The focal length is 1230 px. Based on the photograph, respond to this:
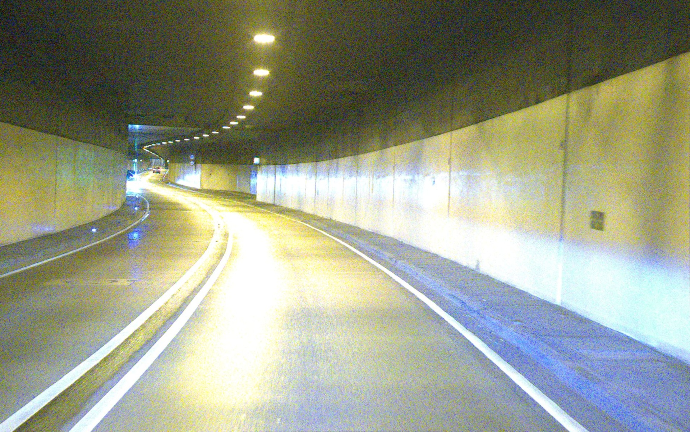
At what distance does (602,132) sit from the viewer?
45.7ft

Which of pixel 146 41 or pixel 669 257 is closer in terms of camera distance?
pixel 669 257

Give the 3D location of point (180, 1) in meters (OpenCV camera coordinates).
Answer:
(-2.92, -3.77, 22.24)

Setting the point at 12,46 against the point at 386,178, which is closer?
the point at 12,46

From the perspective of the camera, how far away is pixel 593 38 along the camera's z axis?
1457cm

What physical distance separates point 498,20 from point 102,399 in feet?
45.2

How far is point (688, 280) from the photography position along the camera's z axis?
10631 millimetres

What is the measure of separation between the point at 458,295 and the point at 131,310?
4.71 m

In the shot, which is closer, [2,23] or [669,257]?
[669,257]

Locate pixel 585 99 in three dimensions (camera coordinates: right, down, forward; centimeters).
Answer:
(294, -134, 1490)

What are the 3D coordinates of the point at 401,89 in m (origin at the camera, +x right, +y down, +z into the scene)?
(1.74, -3.59, 36.58)

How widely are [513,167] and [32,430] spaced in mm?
12714

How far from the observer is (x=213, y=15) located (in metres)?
24.1

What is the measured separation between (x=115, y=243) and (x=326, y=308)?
17713mm

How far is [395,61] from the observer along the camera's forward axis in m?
32.9

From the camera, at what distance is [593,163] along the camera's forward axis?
47.1ft

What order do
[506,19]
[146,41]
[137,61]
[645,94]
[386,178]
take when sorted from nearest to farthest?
[645,94], [506,19], [146,41], [137,61], [386,178]

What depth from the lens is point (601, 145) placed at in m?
14.0

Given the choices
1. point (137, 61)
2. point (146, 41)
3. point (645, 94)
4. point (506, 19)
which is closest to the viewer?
point (645, 94)

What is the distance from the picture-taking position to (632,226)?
12.5 meters

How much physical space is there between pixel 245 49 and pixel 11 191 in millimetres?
6413

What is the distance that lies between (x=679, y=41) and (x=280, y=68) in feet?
76.5

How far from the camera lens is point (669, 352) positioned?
11.0 meters
